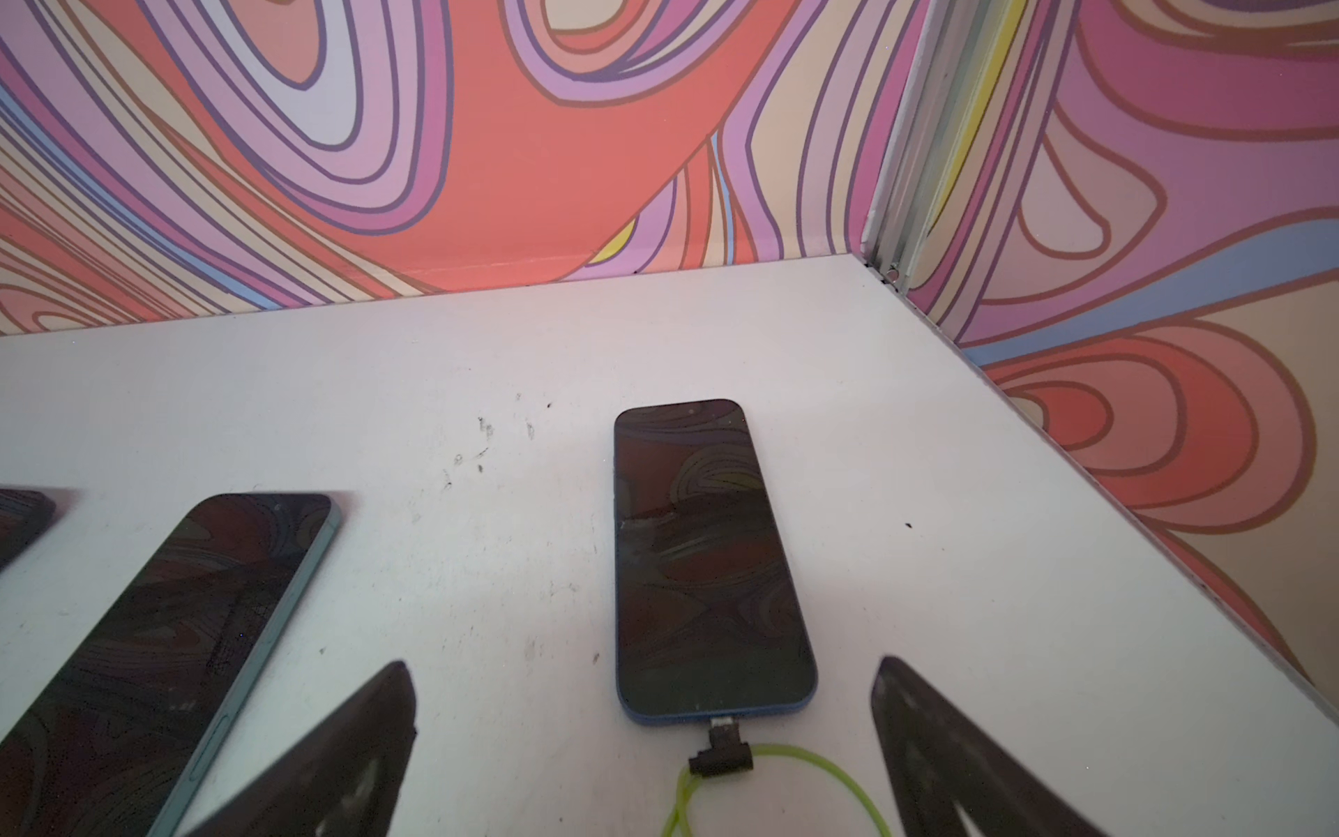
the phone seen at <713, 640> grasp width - 72 mm
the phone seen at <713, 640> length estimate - 147 mm
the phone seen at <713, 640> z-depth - 174 mm
